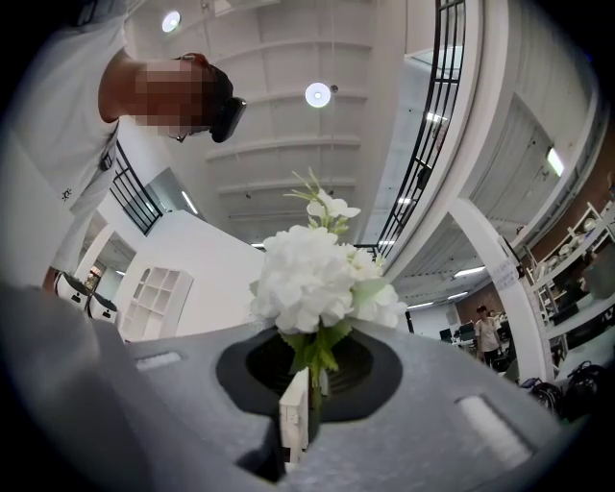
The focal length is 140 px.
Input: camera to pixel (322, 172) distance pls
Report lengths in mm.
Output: Roughly 5079 mm
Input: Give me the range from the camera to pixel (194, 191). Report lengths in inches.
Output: Roughly 167.3 in
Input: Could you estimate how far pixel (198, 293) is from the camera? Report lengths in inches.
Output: Roughly 65.4 in
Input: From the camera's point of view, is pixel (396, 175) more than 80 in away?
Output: Yes
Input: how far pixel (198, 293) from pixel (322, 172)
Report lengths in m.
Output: Roughly 5.140 m
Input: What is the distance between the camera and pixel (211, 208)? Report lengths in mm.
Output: Roughly 5314 mm
